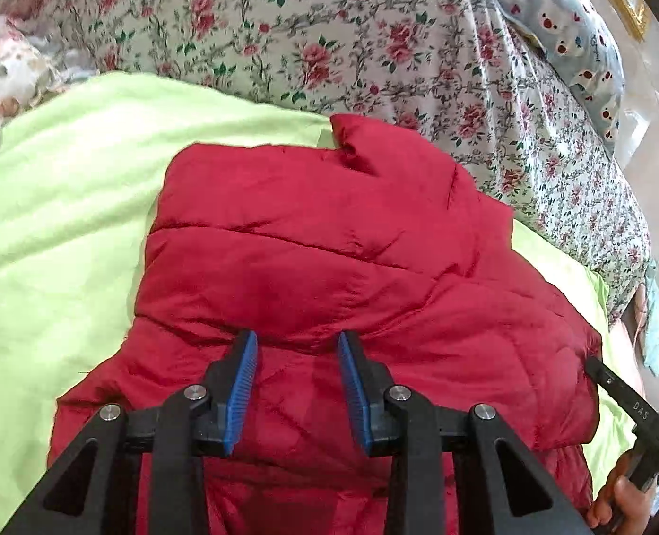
[request] Which sits in front relative to the camera, point (177, 245) or point (252, 184)?
[reply] point (177, 245)
[request] Looking at this photo, is point (428, 51) or point (459, 332) farther from where the picture was taken?
[reply] point (428, 51)
[request] What's the depth to point (96, 81), in centimeters? No need to be exact. Say it as you would aloud.
[reply] twenty centimetres
[request] I'd like the distance from the camera to point (160, 395). [centimeters] No need to be exact. Say it as you would aloud.
[reply] ten centimetres
[request] What's the depth of point (272, 509) in this frame, in centimeters? No need to be exact. Say it as you would aloud.
[reply] ten centimetres
